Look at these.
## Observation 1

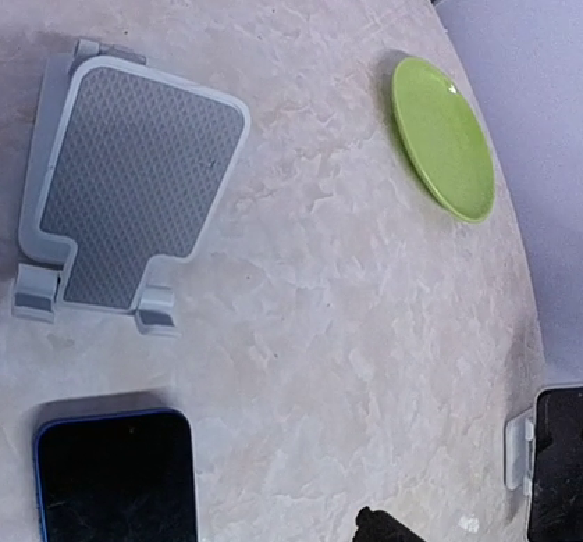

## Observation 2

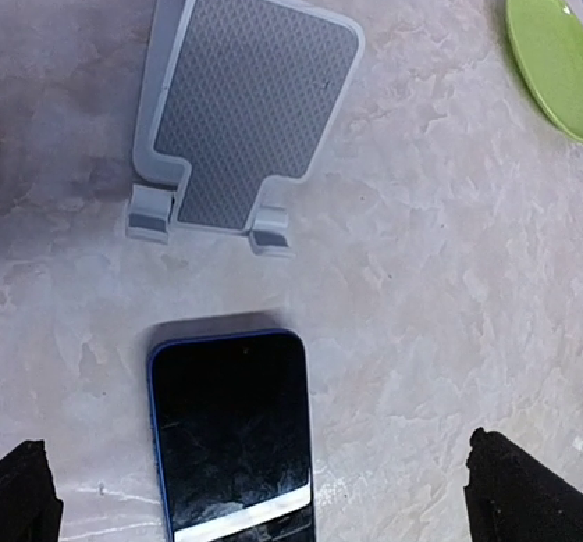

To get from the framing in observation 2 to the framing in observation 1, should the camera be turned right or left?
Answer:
right
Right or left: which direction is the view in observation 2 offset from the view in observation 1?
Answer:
left
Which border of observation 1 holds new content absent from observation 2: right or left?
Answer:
right
